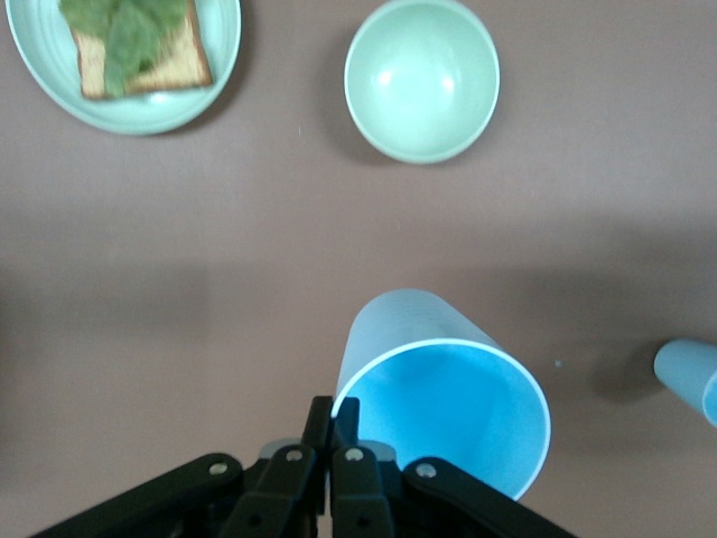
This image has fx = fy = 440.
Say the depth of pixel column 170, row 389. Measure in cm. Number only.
47.2
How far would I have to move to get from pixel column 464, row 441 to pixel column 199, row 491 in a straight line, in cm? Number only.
11.8
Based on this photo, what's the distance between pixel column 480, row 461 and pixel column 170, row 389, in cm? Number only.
40.0
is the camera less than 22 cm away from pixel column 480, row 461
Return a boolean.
true
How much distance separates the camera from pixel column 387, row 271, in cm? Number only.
46.0
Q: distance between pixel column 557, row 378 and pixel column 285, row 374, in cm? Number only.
30.9
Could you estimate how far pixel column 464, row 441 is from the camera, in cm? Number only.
18.4
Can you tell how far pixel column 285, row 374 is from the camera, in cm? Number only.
47.6
